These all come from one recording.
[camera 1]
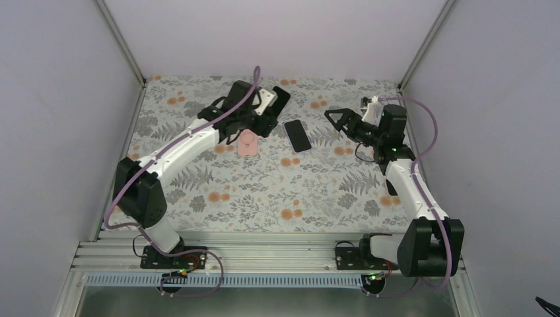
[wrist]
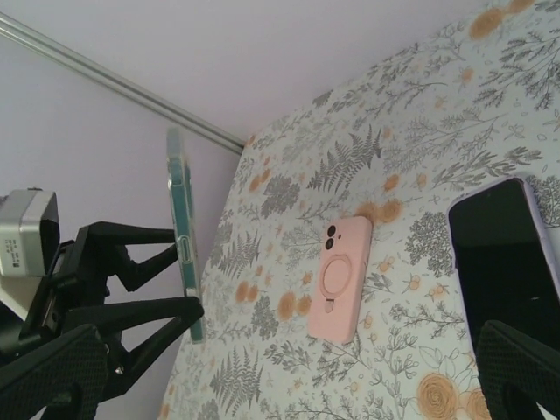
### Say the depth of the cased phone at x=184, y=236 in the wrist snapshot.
23.2 centimeters

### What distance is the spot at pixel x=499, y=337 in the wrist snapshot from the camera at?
8.4 centimeters

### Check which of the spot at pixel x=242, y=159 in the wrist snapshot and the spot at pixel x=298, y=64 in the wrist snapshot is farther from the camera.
The spot at pixel x=242, y=159 in the wrist snapshot

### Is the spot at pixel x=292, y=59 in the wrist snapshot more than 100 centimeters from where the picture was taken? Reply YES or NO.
NO

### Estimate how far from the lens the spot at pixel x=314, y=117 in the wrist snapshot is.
68.8 centimeters

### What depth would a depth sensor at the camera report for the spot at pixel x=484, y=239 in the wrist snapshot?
31.8 centimeters

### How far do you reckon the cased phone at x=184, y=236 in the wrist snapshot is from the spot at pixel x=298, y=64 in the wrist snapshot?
49.0 centimeters

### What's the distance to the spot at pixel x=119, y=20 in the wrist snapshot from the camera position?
65.2 centimeters

